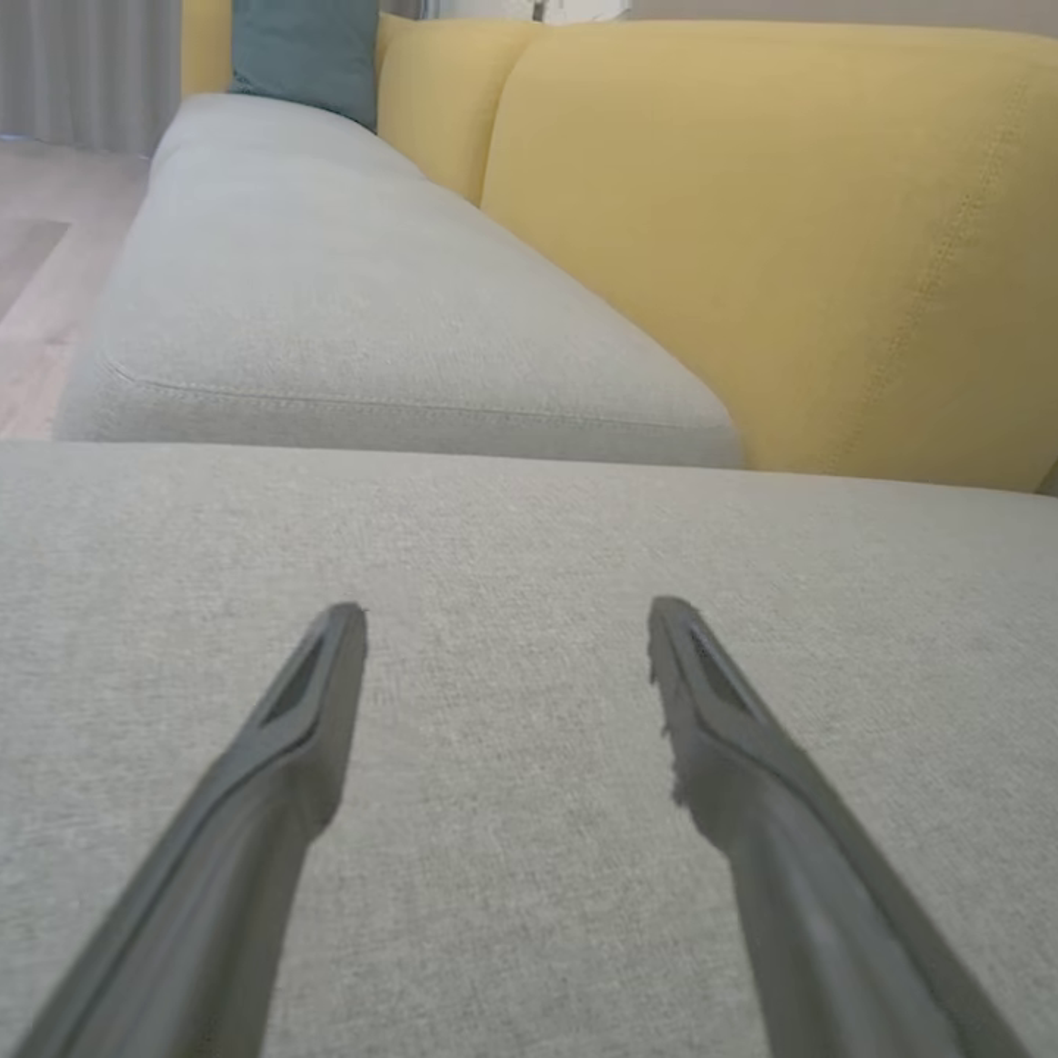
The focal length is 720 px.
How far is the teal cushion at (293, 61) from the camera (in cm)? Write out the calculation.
Physical span ≈ 43.3 cm
Edge pixels: (233, 60), (373, 64)
Span in the image = √((373 - 233)² + (64 - 60)²) = 140 px
Distance from the camera = focal length × physical span / span in the image = 720 × 43.3 / 140 = 222.7 cm
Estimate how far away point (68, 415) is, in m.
0.49
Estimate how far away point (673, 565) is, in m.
0.31
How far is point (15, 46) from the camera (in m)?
2.67
